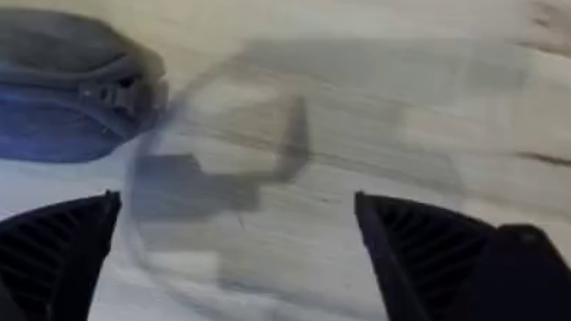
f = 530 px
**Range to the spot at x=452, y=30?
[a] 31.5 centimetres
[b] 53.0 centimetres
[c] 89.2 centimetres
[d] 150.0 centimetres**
[a] 31.5 centimetres

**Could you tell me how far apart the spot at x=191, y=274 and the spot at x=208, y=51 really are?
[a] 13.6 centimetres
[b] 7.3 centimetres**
[a] 13.6 centimetres

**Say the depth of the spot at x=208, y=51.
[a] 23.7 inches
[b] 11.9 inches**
[b] 11.9 inches

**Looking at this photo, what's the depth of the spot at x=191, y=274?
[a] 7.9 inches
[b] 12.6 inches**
[b] 12.6 inches

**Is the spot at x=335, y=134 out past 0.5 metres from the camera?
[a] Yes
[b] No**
[b] No

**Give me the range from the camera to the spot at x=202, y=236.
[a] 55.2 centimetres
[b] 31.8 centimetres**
[b] 31.8 centimetres

